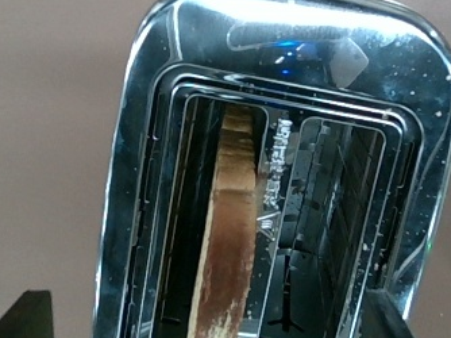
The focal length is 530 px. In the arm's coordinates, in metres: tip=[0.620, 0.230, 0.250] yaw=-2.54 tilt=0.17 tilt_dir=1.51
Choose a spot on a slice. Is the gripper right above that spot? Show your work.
Slice: at (224, 273)
Going straight down, the gripper lands at: (224, 247)
Gap right in the image ≈ 0.000 m
Gap up in the image ≈ -0.010 m
Image right, in the arm's axes = (cos(yaw), sin(yaw)) = (cos(-2.54), sin(-2.54)) = (-0.824, -0.566)
Image up, in the arm's axes = (-sin(yaw), cos(yaw)) = (0.566, -0.824)
Move = gap right · image right + gap up · image up = 0.000 · (-0.824, -0.566) + (-0.010) · (0.566, -0.824) = (-0.006, 0.008) m
Goal = tip + move = (0.620, 0.230) + (-0.006, 0.008) = (0.614, 0.238) m
Distance to move = √((-0.006)² + 0.008²) = 0.010 m
Lined up (within 0.02 m)? 0.010 < 0.02, so yes
